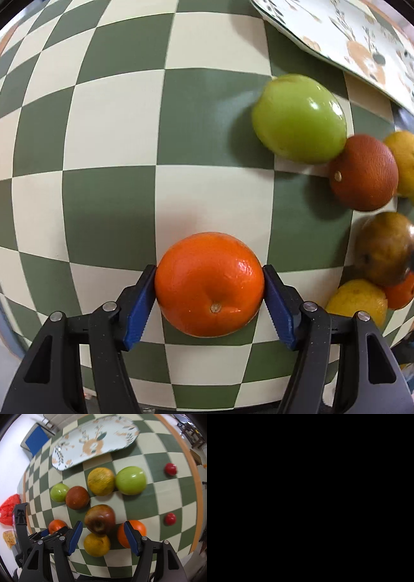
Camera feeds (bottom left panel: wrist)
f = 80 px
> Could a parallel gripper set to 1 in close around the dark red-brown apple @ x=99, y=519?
no
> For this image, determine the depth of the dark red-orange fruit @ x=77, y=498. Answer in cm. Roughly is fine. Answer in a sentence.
The range from the camera to the dark red-orange fruit @ x=77, y=498 is 15 cm.
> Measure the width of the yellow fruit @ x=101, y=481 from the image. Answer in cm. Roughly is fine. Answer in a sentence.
The width of the yellow fruit @ x=101, y=481 is 5 cm.
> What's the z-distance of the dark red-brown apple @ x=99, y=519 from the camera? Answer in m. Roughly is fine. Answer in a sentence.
In camera coordinates, the dark red-brown apple @ x=99, y=519 has a depth of 0.14 m.
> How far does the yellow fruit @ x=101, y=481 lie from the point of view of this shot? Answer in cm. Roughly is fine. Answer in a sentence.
The yellow fruit @ x=101, y=481 sits 13 cm from the camera.
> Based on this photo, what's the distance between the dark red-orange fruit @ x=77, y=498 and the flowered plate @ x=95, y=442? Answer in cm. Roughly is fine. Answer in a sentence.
The straight-line distance between the dark red-orange fruit @ x=77, y=498 and the flowered plate @ x=95, y=442 is 16 cm.
